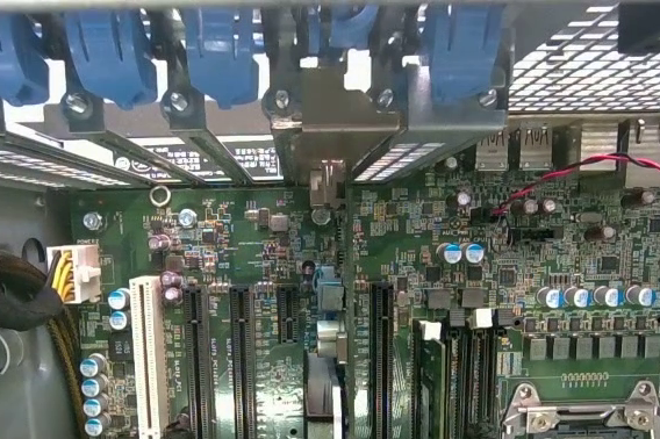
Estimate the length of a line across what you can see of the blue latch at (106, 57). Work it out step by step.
True span ≈ 1.3 cm
Edges: (75, 66), (148, 47)
Span in the image = √((148 - 75)² + (66 - 47)²) = 75 px
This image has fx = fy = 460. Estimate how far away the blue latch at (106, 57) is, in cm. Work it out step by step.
Depth = focal length · true span / span in the image = 460 · 1.3 / 75 = 8.0 cm
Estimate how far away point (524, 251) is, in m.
0.202
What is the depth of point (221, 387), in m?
0.208
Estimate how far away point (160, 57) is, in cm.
8.6
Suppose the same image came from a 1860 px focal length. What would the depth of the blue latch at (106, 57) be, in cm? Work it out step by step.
Depth = focal length · true span / span in the image = 1860 · 1.3 / 75 = 32.2 cm
